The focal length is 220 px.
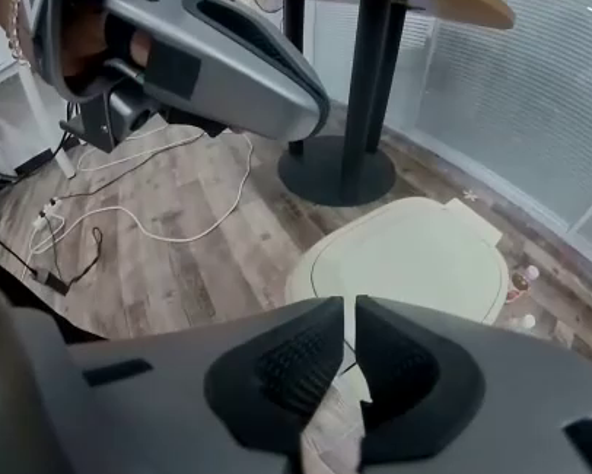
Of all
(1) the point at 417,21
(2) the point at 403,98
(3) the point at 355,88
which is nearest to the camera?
(3) the point at 355,88

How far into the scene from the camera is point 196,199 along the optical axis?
89.5cm

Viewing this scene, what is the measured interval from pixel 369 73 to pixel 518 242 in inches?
35.72

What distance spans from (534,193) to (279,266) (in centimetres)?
119.5

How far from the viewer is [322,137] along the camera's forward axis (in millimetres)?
1100

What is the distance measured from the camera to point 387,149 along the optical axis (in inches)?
41.54

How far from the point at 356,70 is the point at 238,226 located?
63.8 centimetres

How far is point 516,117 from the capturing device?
56.1 cm

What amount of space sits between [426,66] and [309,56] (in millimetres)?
1061

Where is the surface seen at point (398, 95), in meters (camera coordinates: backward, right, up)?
(-1.031, 0.586, 0.832)

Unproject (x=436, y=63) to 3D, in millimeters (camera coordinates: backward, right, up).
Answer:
(-731, 674, 855)

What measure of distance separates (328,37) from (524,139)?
4.783 ft

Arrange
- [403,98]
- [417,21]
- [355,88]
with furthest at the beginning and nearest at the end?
[403,98], [417,21], [355,88]

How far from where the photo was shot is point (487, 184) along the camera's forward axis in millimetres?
839

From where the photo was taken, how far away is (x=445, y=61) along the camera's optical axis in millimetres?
690

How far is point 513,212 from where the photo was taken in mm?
736

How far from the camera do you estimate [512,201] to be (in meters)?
0.765

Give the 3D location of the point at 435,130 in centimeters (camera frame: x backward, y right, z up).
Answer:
(-96.0, 75.9, 57.5)

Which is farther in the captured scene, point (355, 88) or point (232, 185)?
point (232, 185)

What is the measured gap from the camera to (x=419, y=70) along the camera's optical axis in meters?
0.831

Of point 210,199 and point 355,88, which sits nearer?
point 355,88

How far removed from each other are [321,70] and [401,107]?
2.597 feet
